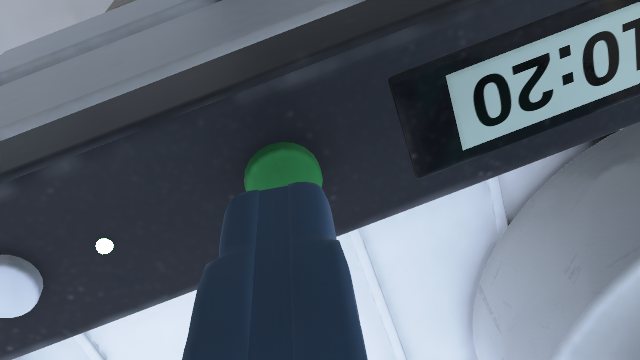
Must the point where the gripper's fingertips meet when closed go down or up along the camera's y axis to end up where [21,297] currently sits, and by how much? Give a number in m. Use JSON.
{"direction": "down", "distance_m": 0.018}

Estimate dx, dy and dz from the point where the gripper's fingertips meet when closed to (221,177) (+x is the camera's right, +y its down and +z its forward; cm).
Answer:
(-1.5, -1.0, 1.2)

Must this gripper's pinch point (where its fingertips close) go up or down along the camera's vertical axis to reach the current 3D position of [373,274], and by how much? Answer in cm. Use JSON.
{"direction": "down", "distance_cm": 2.2}

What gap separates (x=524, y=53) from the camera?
5.06 inches

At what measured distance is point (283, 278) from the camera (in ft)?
0.284

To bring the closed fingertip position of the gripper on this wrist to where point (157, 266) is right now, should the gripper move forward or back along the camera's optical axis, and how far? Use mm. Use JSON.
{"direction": "forward", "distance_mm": 20}

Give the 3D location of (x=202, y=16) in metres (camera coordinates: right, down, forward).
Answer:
(-0.038, -0.053, 0.187)

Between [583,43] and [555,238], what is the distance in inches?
2.44

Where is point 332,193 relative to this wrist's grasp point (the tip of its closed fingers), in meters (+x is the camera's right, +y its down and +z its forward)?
(0.011, -0.006, 0.018)

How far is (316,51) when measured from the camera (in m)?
0.127

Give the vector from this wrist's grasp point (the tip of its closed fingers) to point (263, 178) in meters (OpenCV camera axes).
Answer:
(-0.005, -0.010, 0.009)

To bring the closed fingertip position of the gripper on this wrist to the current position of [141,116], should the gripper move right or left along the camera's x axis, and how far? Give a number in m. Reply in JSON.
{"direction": "left", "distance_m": 0.032}

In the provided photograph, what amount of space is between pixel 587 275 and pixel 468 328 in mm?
67

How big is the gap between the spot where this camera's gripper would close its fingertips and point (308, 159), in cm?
1.7

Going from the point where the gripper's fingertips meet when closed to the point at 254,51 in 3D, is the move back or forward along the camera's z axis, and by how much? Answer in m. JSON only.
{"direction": "forward", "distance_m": 0.021}

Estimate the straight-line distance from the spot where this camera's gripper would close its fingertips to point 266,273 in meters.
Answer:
0.032

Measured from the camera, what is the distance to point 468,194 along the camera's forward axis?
0.599ft

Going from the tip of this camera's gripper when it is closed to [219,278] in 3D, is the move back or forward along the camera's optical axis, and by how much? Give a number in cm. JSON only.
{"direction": "back", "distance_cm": 3.2}

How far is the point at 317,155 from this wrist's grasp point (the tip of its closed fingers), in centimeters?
2.1

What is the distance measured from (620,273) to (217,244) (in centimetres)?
10.2
